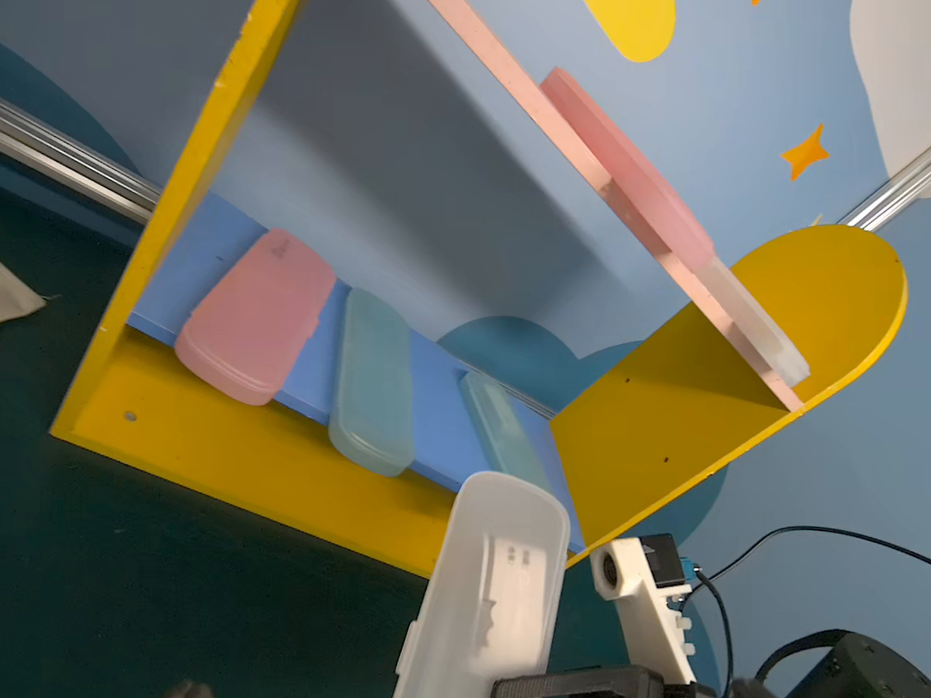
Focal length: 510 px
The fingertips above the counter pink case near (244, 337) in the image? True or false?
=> False
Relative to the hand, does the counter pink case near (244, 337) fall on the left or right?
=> Left
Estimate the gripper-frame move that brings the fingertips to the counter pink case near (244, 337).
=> Left by 0.164 m; down by 0.043 m; forward by 0.287 m
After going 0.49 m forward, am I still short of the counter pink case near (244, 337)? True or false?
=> False
